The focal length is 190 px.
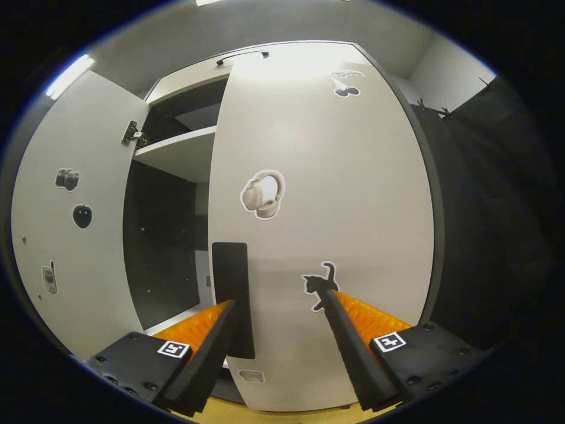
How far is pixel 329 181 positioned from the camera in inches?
7.02

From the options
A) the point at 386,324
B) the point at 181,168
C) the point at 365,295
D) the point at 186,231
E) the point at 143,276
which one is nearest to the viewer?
the point at 386,324

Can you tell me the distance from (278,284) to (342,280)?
0.204 feet

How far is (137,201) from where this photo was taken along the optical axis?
0.969 feet

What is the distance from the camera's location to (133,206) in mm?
284

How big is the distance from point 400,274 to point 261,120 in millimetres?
248

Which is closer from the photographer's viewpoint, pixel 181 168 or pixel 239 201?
pixel 239 201

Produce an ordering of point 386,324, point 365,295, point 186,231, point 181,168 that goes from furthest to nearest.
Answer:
point 186,231 > point 181,168 > point 365,295 > point 386,324

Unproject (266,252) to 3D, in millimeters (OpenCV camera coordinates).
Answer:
(-15, 45, 176)

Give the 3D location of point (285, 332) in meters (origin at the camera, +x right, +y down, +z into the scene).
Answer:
(0.005, 0.145, 0.162)

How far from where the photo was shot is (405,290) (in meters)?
0.152

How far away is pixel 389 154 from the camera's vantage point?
6.86 inches

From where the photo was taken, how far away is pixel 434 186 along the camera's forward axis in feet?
0.528

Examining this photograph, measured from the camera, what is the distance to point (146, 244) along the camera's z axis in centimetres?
32.1

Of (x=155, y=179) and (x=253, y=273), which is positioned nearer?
(x=253, y=273)

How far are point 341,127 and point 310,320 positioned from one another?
0.780ft

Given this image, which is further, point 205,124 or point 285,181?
point 205,124

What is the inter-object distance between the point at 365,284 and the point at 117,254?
0.386m

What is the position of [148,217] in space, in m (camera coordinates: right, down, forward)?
(-0.289, 0.012, 0.329)

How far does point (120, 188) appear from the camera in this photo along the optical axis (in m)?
0.244

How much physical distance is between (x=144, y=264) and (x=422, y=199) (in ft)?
1.605

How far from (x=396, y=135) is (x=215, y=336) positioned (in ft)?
0.888

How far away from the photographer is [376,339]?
0.205 ft
